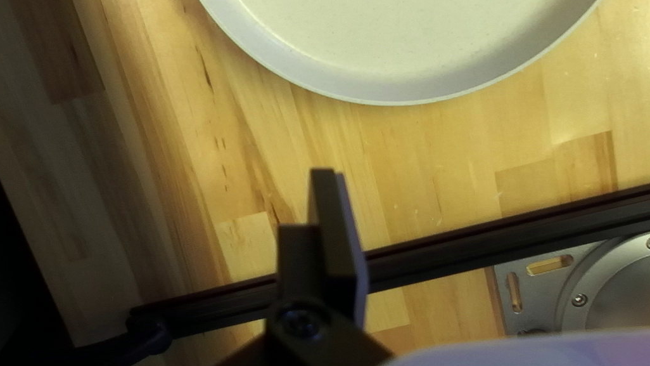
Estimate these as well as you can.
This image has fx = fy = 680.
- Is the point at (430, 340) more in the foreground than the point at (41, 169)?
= No
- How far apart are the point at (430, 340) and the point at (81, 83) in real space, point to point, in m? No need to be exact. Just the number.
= 0.28
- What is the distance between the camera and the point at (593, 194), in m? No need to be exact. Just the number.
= 0.43
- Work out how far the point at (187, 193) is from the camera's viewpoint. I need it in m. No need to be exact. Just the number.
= 0.41
